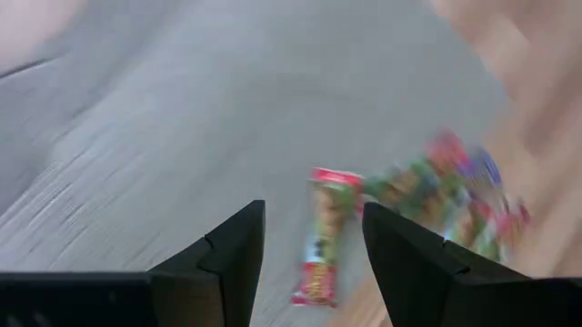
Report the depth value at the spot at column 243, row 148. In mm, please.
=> 274 mm.
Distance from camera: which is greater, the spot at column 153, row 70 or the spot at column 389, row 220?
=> The spot at column 153, row 70.
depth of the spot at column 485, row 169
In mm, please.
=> 316 mm.
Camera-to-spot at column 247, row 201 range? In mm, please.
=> 274 mm.
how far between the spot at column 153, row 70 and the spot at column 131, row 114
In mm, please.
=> 44 mm.
